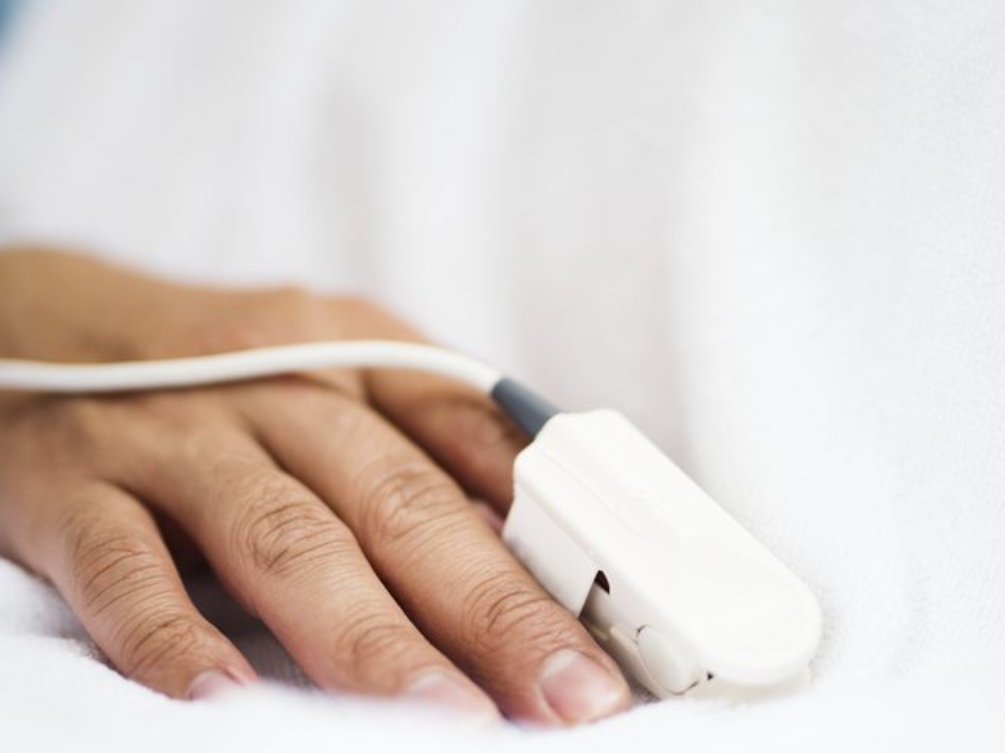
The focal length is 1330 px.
the depth at the white pulse oximeter clip in centimeters? 19.4
How far is the white pulse oximeter clip at (x=651, y=558) located from pixel (x=962, y=130) in centimeters? 9.0
What's the depth to pixel (x=793, y=212) in centimeters? 23.7
Estimate the camera's range to pixel (x=957, y=160). [centimeters] 21.8
How much distance lies between pixel (x=793, y=212) and pixel (x=371, y=494), point to point in centimeters? 9.0
What's the z-distance of pixel (x=962, y=130) from the camera in centimeters? 21.8
